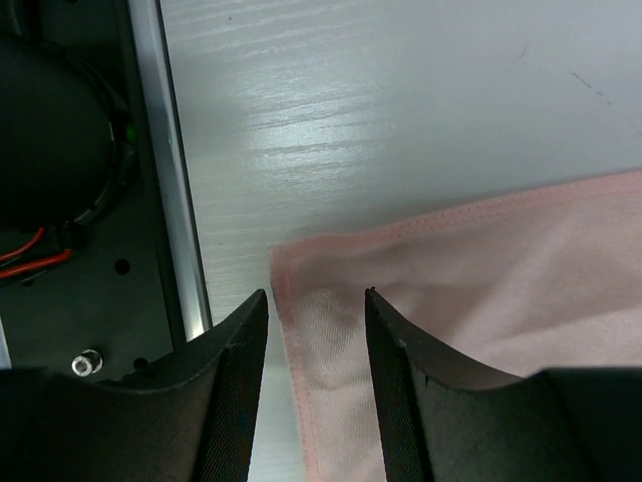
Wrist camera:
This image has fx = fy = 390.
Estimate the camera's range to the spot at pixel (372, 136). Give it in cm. 15.1 cm
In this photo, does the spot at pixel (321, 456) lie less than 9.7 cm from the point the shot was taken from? no
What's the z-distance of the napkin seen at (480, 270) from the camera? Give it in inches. 6.1 in
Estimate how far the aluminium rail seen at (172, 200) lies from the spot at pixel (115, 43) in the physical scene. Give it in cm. 5.9 cm
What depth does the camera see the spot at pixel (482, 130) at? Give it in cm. 14.9 cm
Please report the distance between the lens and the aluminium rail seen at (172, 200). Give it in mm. 156 mm
